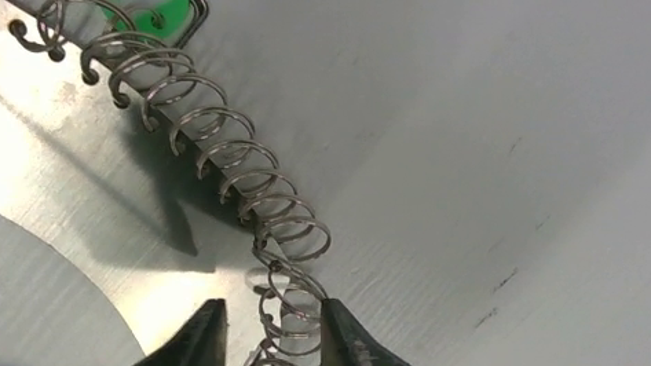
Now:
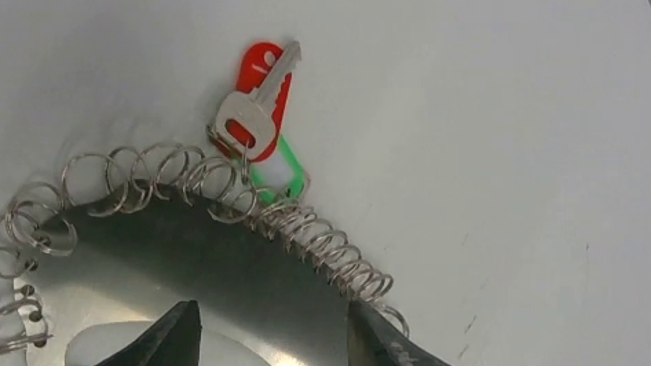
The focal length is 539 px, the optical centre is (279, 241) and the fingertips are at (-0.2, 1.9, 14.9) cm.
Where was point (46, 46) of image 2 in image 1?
out of view
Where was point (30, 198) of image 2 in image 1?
out of view
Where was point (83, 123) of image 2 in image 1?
out of view
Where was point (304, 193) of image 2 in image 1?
[191, 28]
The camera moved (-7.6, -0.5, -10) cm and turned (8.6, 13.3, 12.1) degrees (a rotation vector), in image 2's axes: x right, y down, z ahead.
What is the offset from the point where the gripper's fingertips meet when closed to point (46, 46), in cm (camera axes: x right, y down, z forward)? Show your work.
Match in image 1: out of view, so can't triangulate
Depth ≈ 17.7 cm
Right of the camera ≈ -7.8 cm
Down from the camera ≈ -6.5 cm
Offset = (right, down, depth) − fingertips = (-7.8, -6.5, 17.7) − (-0.2, 1.9, 14.9) = (-7.6, -8.4, 2.8) cm
Would closing now pinch that exact spot? no
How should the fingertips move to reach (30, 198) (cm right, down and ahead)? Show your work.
Match in image 1: out of view, so can't triangulate
Depth ≈ 18.2 cm
Right of the camera = (x − centre x) × depth ÷ focal length = (30 − 279) × 18.2 ÷ 539 = -8.4 cm
Down from the camera = (y − centre y) × depth ÷ focal length = (198 − 241) × 18.2 ÷ 539 = -1.5 cm
Offset = (right, down, depth) − fingertips = (-8.4, -1.5, 18.2) − (-0.2, 1.9, 14.9) = (-8.2, -3.4, 3.3) cm
Would closing now pinch that exact spot? no
